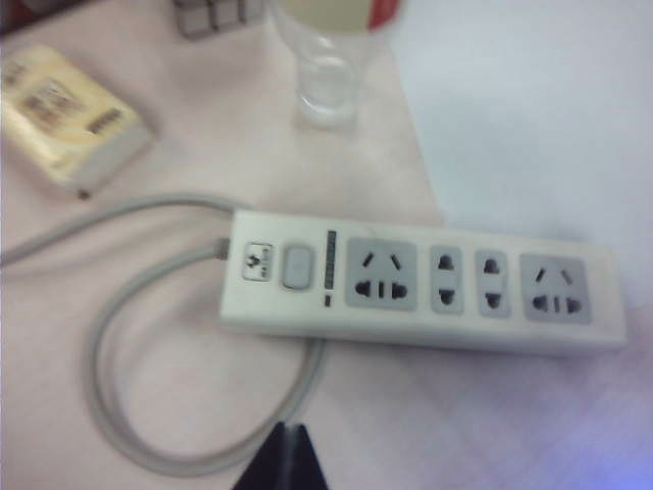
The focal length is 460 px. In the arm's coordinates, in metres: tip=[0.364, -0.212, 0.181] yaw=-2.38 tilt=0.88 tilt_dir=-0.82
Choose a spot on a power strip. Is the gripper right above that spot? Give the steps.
Power strip: pixel (423, 285)
Spot straight below the gripper: (307, 429)
Offset right in the image: about 0.053 m
Offset up in the image: about 0.066 m
Image right, in the arm's axes = (cos(yaw), sin(yaw)) = (cos(-2.38), sin(-2.38)) = (-0.724, -0.690)
Image up, in the arm's axes = (-sin(yaw), cos(yaw)) = (0.690, -0.724)
Move = offset right * image right + offset up * image up = 0.053 * (-0.724, -0.690) + 0.066 * (0.690, -0.724) = (0.007, -0.084) m
Target = tip + move = (0.364, -0.212) + (0.007, -0.084) = (0.371, -0.296) m
Length of the move = sqrt(0.007^2 + (-0.084)^2) = 0.084 m
Lined up (within 0.02 m)? 0.084 >= 0.02, so no
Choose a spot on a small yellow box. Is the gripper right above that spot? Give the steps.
Small yellow box: pixel (69, 115)
Spot straight below the gripper: (307, 429)
Offset right in the image: about -0.132 m
Offset up in the image: about 0.150 m
Image right, in the arm's axes = (cos(yaw), sin(yaw)) = (cos(-2.38), sin(-2.38)) = (-0.724, -0.690)
Image up, in the arm's axes = (-sin(yaw), cos(yaw)) = (0.690, -0.724)
Move = offset right * image right + offset up * image up = -0.132 * (-0.724, -0.690) + 0.150 * (0.690, -0.724) = (0.199, -0.018) m
Target = tip + move = (0.364, -0.212) + (0.199, -0.018) = (0.563, -0.230) m
Length of the move = sqrt(0.199^2 + (-0.018)^2) = 0.200 m
Lined up (within 0.02 m)? 0.200 >= 0.02, so no
